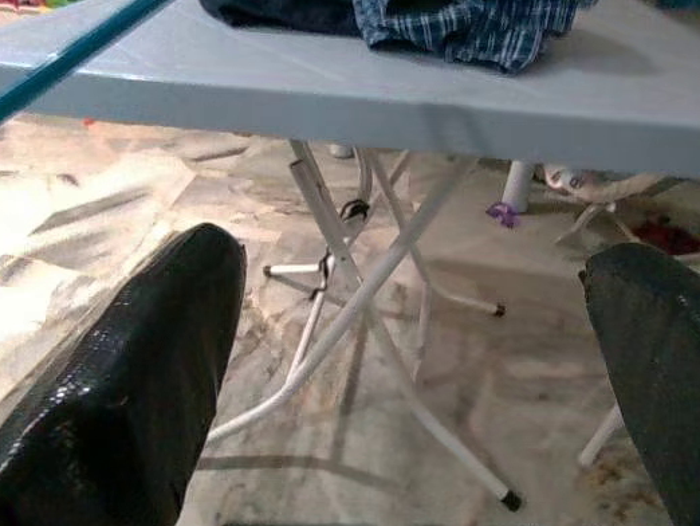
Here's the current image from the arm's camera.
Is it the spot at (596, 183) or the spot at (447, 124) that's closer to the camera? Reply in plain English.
The spot at (447, 124) sits closer.
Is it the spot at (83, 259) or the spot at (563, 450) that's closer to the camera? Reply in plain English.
The spot at (563, 450) sits closer.
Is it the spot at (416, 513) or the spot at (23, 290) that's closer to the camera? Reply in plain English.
The spot at (416, 513) sits closer.
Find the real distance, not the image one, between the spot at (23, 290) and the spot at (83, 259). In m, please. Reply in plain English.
It's about 0.15 metres.
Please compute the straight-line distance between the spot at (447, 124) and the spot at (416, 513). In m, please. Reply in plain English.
The distance is about 0.71 metres.
